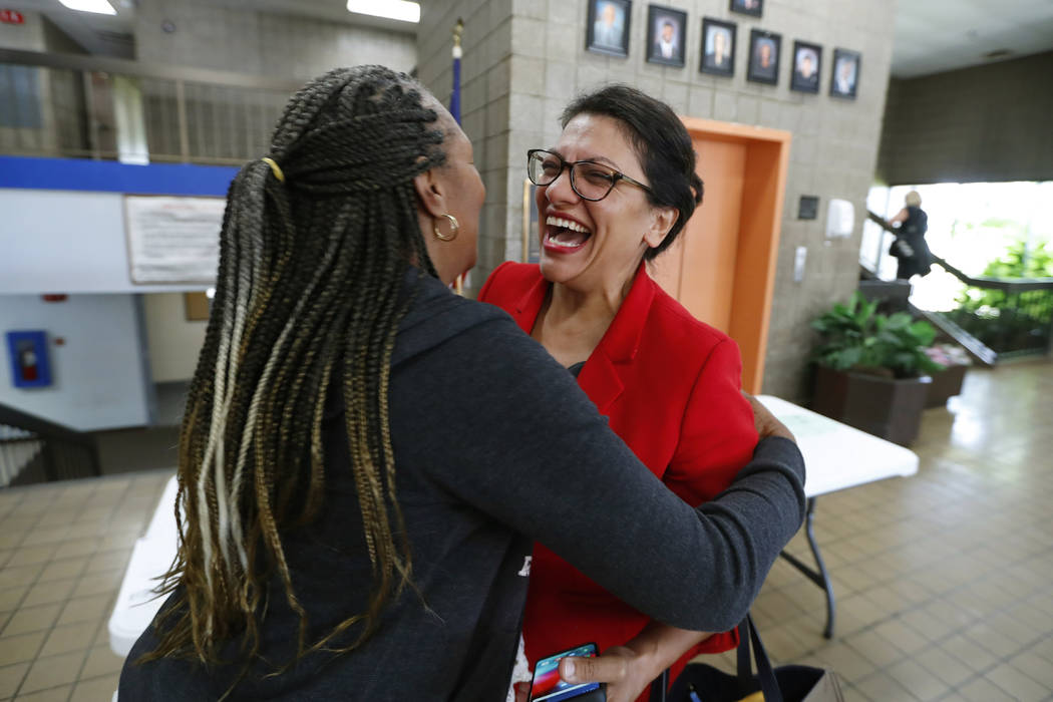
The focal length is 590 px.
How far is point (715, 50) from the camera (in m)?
3.822
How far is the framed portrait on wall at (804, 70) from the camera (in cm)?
419.5
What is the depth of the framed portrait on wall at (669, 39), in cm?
366.0
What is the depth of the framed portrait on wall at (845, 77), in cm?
438.3
